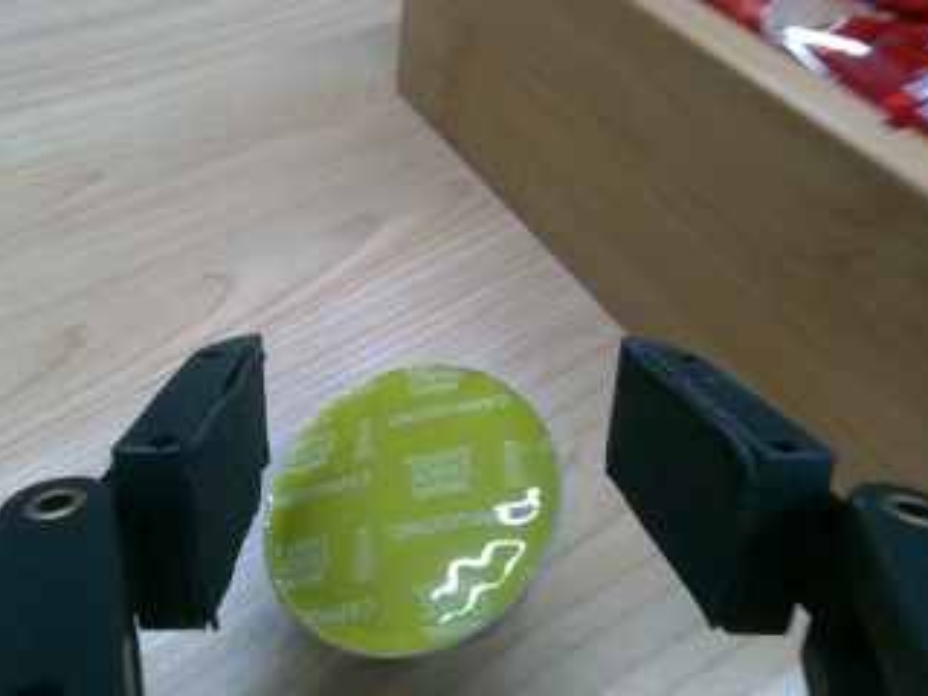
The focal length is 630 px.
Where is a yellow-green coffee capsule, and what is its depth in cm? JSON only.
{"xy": [416, 508], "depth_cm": 10.3}
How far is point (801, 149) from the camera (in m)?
0.114
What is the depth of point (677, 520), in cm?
7.7
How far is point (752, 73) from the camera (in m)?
0.118
